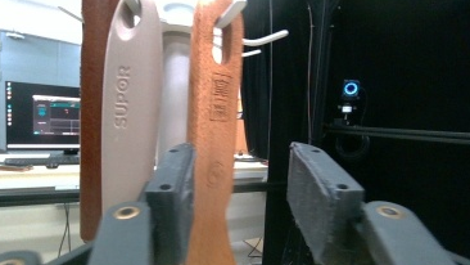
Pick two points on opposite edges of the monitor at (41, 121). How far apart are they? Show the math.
True span ≈ 33.7 cm
Opposite edges: (40, 150), (43, 85)
Span in pixels = √((43 − 40)² + (150 − 85)²) = 65 px
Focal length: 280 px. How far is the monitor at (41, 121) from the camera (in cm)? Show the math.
Distance from the camera = focal length × true span ÷ span in pixels = 280 × 33.7 ÷ 65 = 145.2 cm
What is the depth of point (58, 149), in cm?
151.3
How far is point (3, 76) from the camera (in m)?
3.483
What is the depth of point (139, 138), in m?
0.109
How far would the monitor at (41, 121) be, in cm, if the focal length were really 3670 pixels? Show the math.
Distance from the camera = focal length × true span ÷ span in pixels = 3670 × 33.7 ÷ 65 = 1902.8 cm
